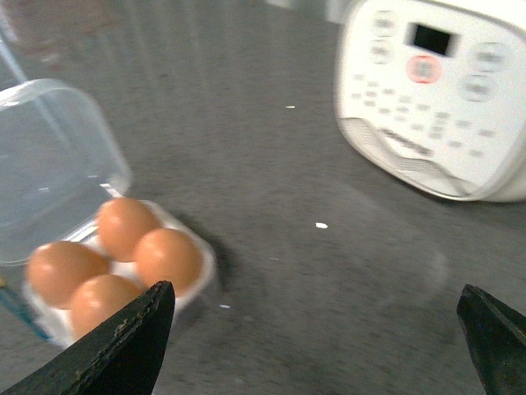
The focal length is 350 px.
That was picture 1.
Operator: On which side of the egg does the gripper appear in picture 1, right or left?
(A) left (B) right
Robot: (B)
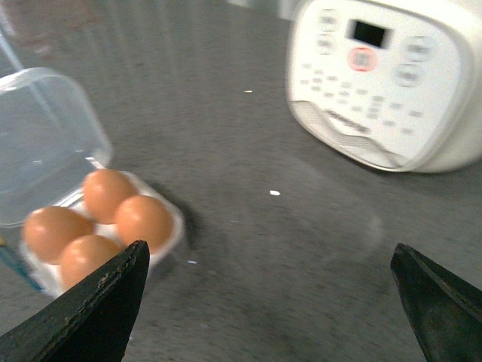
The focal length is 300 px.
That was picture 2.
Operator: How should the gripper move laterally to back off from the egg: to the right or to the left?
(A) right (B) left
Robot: (A)
